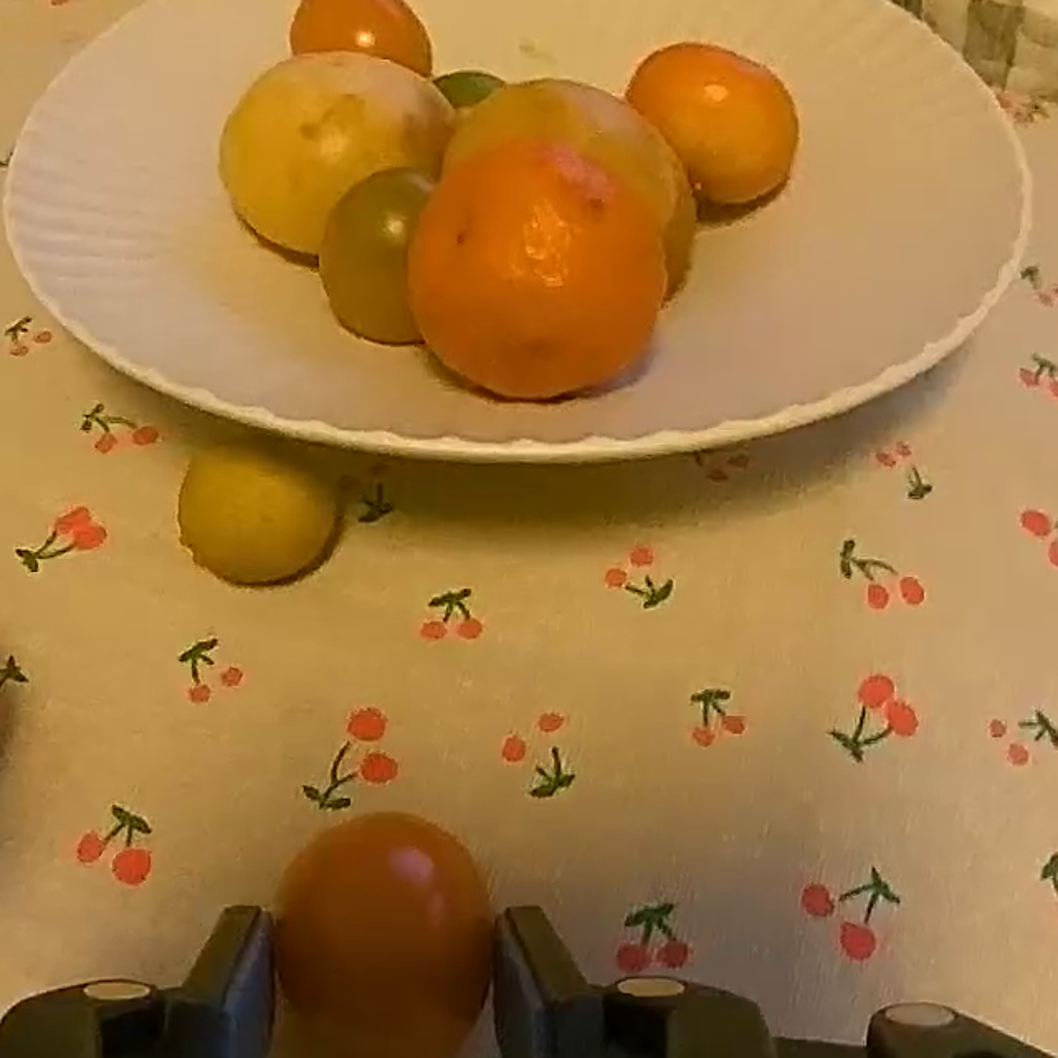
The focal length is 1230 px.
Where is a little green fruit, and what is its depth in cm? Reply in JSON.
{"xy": [257, 518], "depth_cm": 20.9}
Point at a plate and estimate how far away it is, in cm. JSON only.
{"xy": [845, 286], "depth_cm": 21.2}
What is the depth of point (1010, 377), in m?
0.239
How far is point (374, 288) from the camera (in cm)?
21.5
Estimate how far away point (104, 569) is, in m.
0.228
